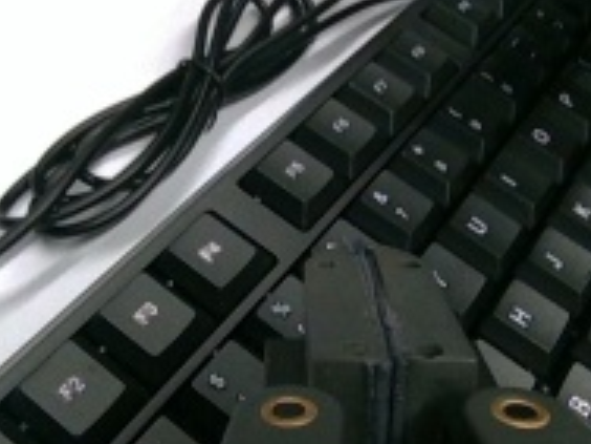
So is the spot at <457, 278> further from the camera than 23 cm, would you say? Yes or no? no
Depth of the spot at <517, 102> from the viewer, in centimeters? 18.4 cm
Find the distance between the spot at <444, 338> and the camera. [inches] 3.2 in
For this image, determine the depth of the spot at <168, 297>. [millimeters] 131 mm
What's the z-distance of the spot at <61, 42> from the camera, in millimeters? 200 mm
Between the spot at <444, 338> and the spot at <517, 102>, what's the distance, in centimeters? 11.9 cm
